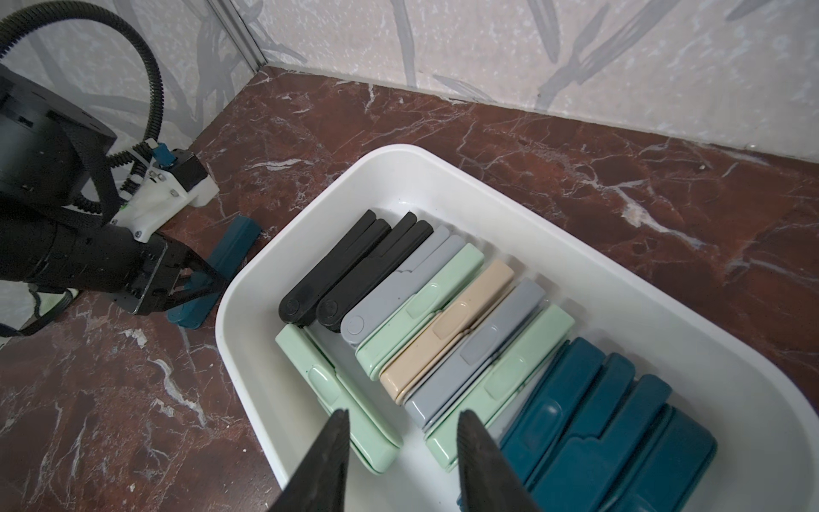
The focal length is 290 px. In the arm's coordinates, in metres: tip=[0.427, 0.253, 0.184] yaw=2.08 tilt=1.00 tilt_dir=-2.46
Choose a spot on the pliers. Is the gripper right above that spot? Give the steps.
Pliers: at (448, 327)
Going straight down, the gripper lands at: (447, 429)
Error right in the picture ≈ 0.006 m
Error up in the picture ≈ 0.069 m
Picture right, in the arm's axes = (cos(yaw), sin(yaw)) = (cos(2.08), sin(2.08)) = (-0.487, 0.873)
Picture up, in the arm's axes = (-sin(yaw), cos(yaw)) = (-0.873, -0.487)
Move = error right × picture right + error up × picture up = 0.006 × (-0.487, 0.873) + 0.069 × (-0.873, -0.487) = (-0.063, -0.028) m
New position = tip + move = (0.427, 0.253) + (-0.063, -0.028) = (0.364, 0.225) m
Distance to move = √((-0.063)² + (-0.028)²) = 0.069 m
Lined up (within 0.02 m)? 0.069 ≥ 0.02, so no
